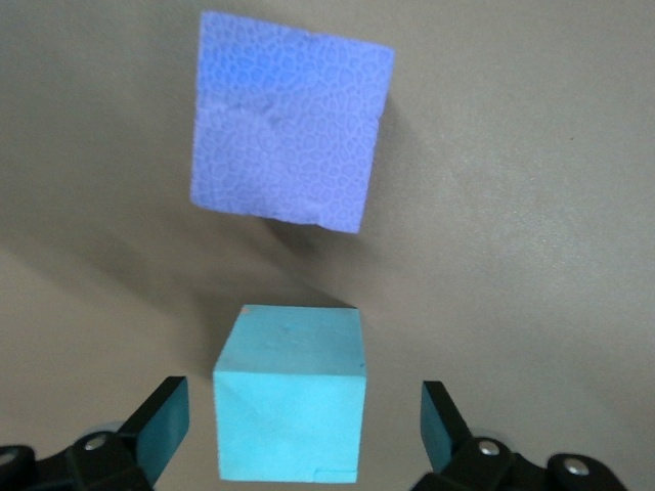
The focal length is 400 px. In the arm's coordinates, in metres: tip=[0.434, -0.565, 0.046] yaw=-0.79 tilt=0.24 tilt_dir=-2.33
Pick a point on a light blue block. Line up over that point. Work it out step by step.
Light blue block: pixel (290, 370)
Where the gripper would land: (305, 399)
Error right in the image ≈ -0.006 m
Error up in the image ≈ 0.016 m
Image right, in the arm's axes = (cos(yaw), sin(yaw)) = (cos(-0.79), sin(-0.79)) = (0.704, -0.710)
Image up, in the arm's axes = (-sin(yaw), cos(yaw)) = (0.710, 0.704)
Move = error right × image right + error up × image up = -0.006 × (0.704, -0.710) + 0.016 × (0.710, 0.704) = (0.007, 0.016) m
New position = tip + move = (0.434, -0.565) + (0.007, 0.016) = (0.441, -0.549) m
Length of the move = √(0.007² + 0.016²) = 0.017 m
Lined up before the move (within 0.02 m)? 0.017 < 0.02, so yes
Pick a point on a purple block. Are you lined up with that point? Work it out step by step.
Purple block: pixel (290, 109)
Where the gripper would land: (305, 399)
Error right in the image ≈ 0.001 m
Error up in the image ≈ 0.113 m
Image right, in the arm's axes = (cos(yaw), sin(yaw)) = (cos(-0.79), sin(-0.79)) = (0.704, -0.710)
Image up, in the arm's axes = (-sin(yaw), cos(yaw)) = (0.710, 0.704)
Move = error right × image right + error up × image up = 0.001 × (0.704, -0.710) + 0.113 × (0.710, 0.704) = (0.081, 0.079) m
New position = tip + move = (0.434, -0.565) + (0.081, 0.079) = (0.515, -0.486) m
Length of the move = √(0.081² + 0.079²) = 0.113 m
Lined up (within 0.02 m)? 0.113 ≥ 0.02, so no
